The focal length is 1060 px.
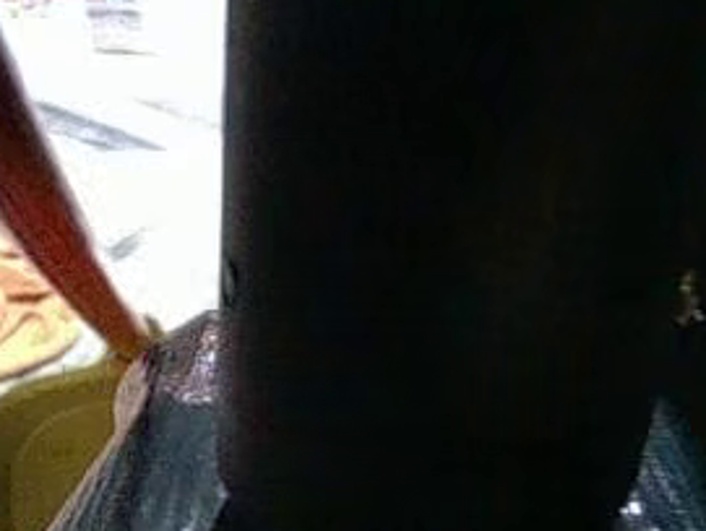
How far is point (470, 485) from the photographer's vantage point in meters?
0.06

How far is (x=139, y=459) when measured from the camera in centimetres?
6.4

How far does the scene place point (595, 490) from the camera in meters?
0.06

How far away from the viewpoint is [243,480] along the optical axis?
0.198 feet

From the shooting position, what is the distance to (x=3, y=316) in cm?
126.9
